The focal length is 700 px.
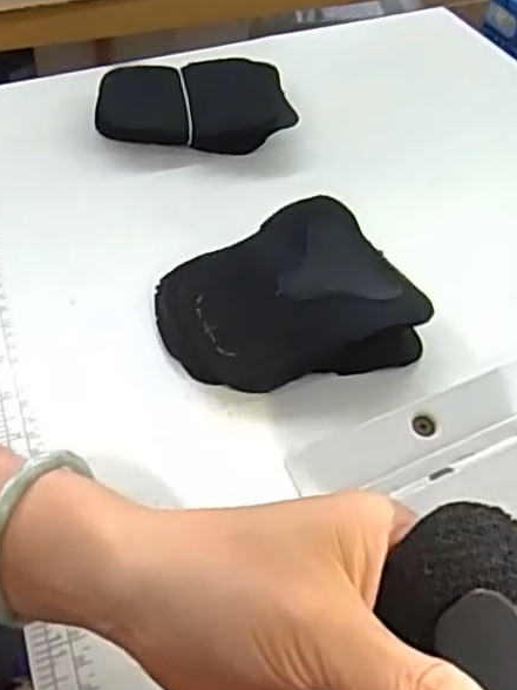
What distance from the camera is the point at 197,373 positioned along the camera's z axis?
16.34 inches

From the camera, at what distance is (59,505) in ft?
0.84

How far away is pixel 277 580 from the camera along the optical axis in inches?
8.15

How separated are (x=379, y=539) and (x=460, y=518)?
23 mm

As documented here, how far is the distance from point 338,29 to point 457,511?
1.885ft

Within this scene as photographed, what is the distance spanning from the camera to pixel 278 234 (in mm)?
438

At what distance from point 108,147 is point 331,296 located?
0.778ft

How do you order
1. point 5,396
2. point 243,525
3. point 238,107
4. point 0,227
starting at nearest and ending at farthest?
point 243,525, point 5,396, point 0,227, point 238,107

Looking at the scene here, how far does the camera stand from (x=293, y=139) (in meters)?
0.55

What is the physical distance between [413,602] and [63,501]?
0.384 ft

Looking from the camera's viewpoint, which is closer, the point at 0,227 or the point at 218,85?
the point at 0,227

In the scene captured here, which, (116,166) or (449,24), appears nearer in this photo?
(116,166)

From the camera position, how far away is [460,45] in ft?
2.20

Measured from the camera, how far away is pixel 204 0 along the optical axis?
694mm

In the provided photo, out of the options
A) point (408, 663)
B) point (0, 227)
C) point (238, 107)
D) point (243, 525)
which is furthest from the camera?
point (238, 107)

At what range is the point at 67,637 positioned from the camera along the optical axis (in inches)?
13.45

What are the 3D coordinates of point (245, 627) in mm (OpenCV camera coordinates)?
(-5, 70, 205)

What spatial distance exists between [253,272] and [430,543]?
0.23 meters

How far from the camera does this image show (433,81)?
2.271 ft

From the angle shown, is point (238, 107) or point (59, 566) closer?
point (59, 566)

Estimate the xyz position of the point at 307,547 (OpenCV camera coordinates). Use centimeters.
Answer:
(1.2, 5.2, 21.3)

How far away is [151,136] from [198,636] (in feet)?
1.31

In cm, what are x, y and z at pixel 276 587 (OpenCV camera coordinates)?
(0.3, 6.0, 20.5)
